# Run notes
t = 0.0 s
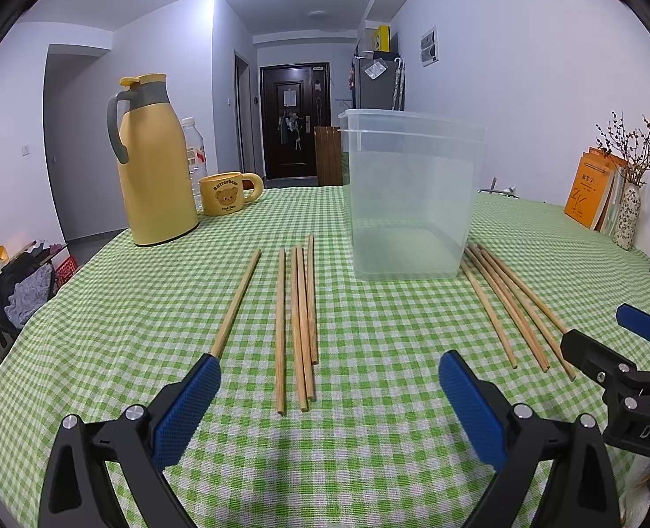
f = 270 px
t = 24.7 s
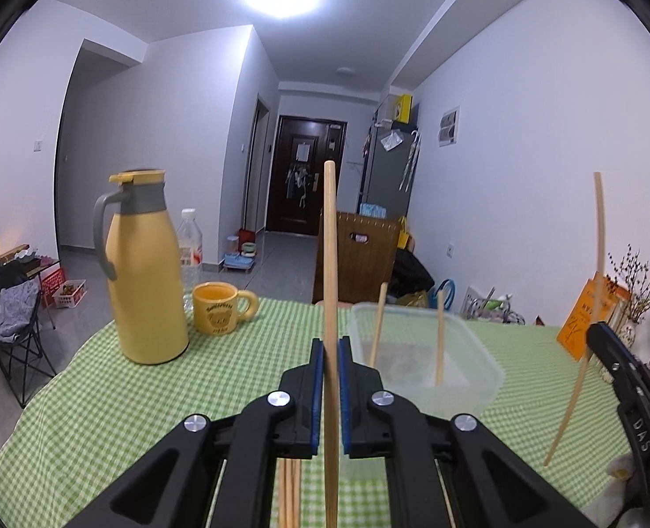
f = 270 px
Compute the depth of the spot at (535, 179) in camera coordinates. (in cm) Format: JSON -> {"estimate_cm": 98.6}
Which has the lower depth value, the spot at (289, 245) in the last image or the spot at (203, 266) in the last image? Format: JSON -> {"estimate": "spot at (203, 266) in the last image"}
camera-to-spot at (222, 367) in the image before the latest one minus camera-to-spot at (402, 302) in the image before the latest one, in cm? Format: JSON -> {"estimate_cm": -6.9}
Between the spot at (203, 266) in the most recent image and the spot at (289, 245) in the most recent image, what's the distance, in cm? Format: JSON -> {"estimate_cm": 165.7}
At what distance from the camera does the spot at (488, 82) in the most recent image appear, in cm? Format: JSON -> {"estimate_cm": 131.5}
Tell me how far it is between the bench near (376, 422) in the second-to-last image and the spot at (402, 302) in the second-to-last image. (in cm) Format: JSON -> {"estimate_cm": 13.6}
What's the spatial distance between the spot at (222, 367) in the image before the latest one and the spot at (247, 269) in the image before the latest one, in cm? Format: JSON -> {"estimate_cm": 14.6}
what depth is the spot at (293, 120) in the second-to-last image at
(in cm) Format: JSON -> {"estimate_cm": 422.2}
